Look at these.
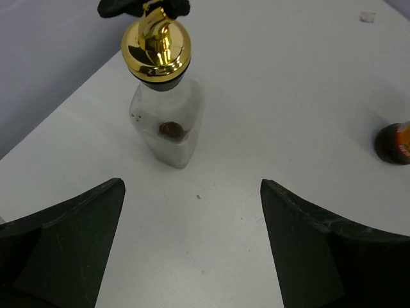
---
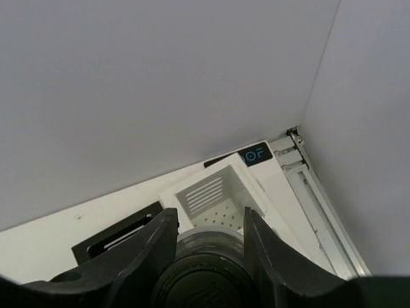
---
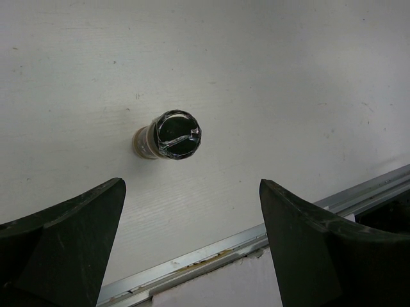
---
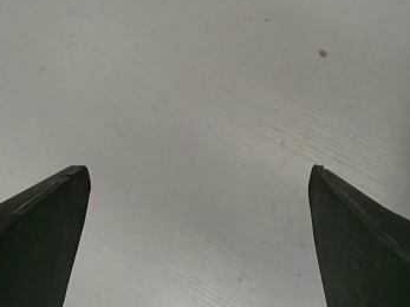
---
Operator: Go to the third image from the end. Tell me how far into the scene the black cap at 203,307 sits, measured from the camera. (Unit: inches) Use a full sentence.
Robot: The camera is separated from the black cap at 203,307 by 3.6 in.
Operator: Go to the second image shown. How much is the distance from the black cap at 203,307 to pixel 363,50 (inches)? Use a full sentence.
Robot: In the real scene, the black cap at 203,307 and pixel 363,50 are separated by 13.9 in, point to point.
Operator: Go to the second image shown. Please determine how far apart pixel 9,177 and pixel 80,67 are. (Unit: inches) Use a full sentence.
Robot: The straight-line distance between pixel 9,177 and pixel 80,67 is 7.7 in.
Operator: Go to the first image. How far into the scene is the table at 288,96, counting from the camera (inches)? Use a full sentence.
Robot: Along the camera's viewing axis, the table at 288,96 is 16.2 in out.
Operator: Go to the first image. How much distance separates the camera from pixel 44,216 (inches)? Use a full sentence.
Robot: The estimated depth of pixel 44,216 from the camera is 3.4 in.
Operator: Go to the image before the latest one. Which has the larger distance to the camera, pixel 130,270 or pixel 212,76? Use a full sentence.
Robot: Of pixel 130,270 and pixel 212,76, the more distant from the viewpoint is pixel 212,76.
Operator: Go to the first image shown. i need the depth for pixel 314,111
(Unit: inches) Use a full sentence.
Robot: Pixel 314,111 lies at roughly 16.1 in from the camera.
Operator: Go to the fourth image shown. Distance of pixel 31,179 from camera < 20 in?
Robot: Yes
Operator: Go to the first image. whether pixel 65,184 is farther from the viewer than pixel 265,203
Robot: Yes
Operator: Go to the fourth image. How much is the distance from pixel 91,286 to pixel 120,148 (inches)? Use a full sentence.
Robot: A string stretched from pixel 91,286 to pixel 120,148 would measure 4.7 in.
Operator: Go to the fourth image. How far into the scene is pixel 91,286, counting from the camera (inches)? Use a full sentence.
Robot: Pixel 91,286 appears at a camera distance of 15.9 in.
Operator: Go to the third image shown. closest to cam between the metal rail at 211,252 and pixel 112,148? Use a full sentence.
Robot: In the comparison between the metal rail at 211,252 and pixel 112,148, the closer to the camera is pixel 112,148.
